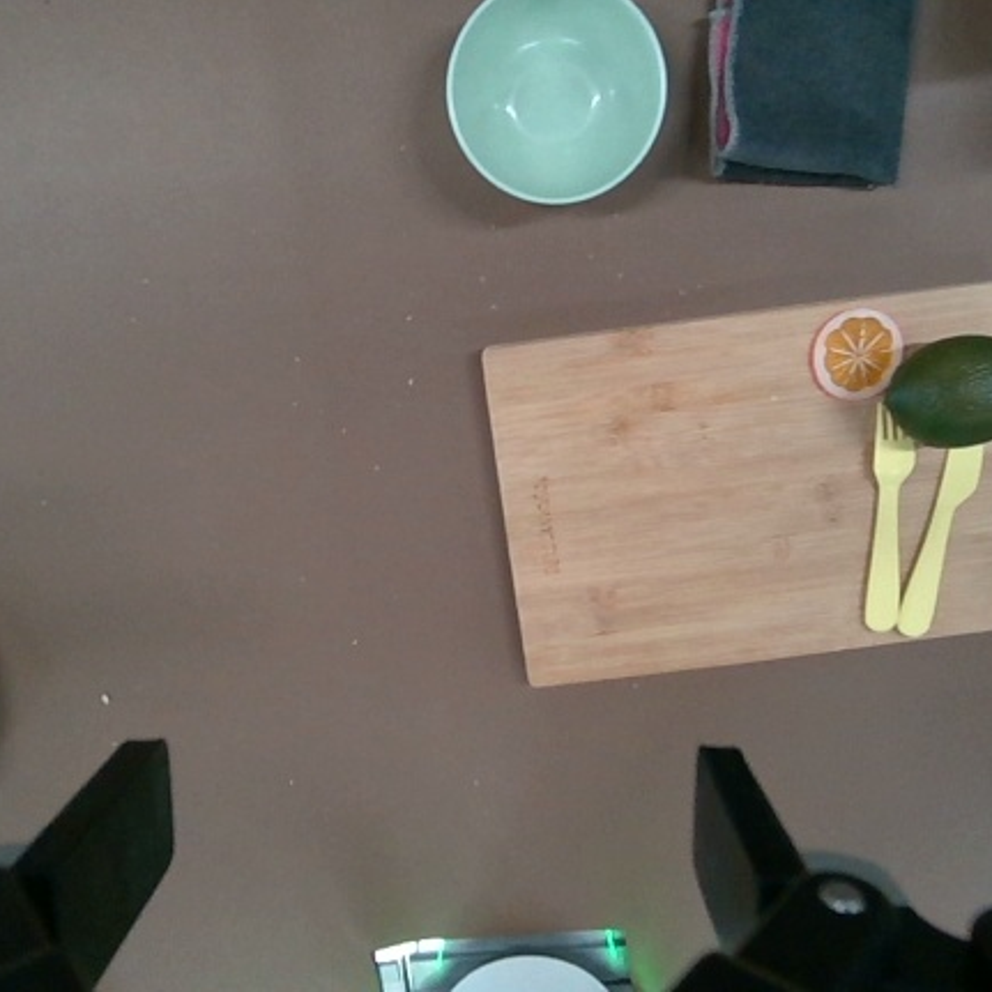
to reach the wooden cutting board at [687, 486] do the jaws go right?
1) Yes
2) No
1
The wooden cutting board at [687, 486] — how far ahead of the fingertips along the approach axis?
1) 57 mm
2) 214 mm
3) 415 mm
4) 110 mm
3
